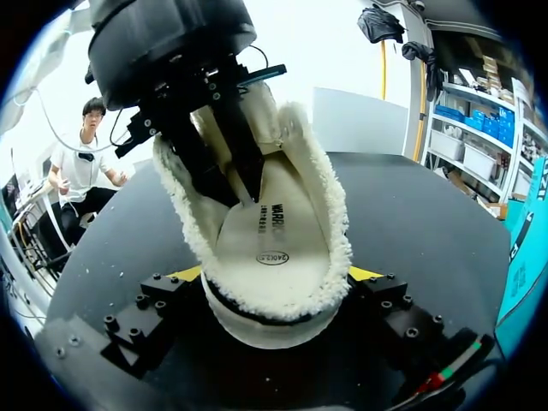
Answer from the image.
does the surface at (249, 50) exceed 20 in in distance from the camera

Yes

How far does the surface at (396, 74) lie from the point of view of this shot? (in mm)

1319 mm

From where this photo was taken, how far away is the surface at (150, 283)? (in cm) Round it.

6 cm

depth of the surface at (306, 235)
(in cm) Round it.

11 cm

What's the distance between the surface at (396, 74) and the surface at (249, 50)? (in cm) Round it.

164 cm

